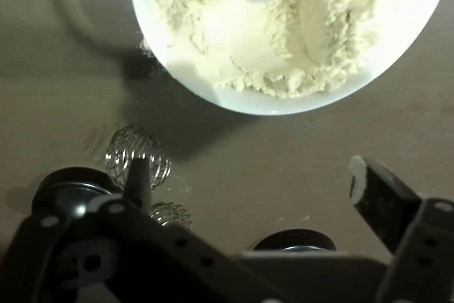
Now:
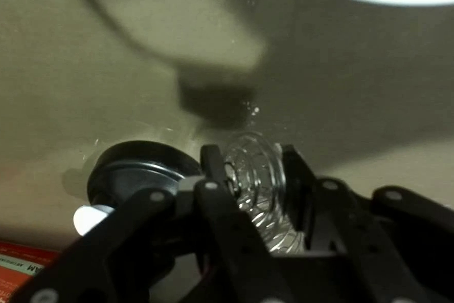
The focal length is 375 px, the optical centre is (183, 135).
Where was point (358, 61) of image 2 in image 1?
[228, 126]
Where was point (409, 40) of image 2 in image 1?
[255, 118]
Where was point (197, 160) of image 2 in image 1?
[121, 183]
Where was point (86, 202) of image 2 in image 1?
[23, 215]
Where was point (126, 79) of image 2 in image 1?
[78, 123]
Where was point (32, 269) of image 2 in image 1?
out of view
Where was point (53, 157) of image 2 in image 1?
[3, 177]
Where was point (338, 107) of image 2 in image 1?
[216, 152]
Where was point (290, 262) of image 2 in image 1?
on the gripper
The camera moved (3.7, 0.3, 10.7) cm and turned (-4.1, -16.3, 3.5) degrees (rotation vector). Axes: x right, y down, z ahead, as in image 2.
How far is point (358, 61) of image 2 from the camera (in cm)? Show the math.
Match in image 1: (228, 126)
Lens distortion: small
With the camera's turn undone = (228, 126) rotated by (4.1, 16.3, -3.5) degrees = (342, 91)
Disparity in y = 91 - 61 = 30 px
Pixels from centre = 91 - 135 = -44 px
Depth = (focal length * move down - pixels from centre * move ahead) / disparity = (375 * 0.3 - (-44) * 10.7) / 30 = (112.5 - (-470.8)) / 30 = 583.3 / 30 = 19.4 cm
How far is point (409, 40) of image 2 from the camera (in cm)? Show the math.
Match in image 1: (255, 118)
Lens distortion: small
With the camera's turn undone = (255, 118) rotated by (4.1, 16.3, -3.5) degrees = (374, 79)
Disparity in y = 79 - 40 = 39 px
Pixels from centre = 79 - 135 = -56 px
Depth = (focal length * move down - pixels from centre * move ahead) / disparity = (375 * 0.3 - (-56) * 10.7) / 39 = (112.5 - (-599.2)) / 39 = 711.7 / 39 = 18.2 cm
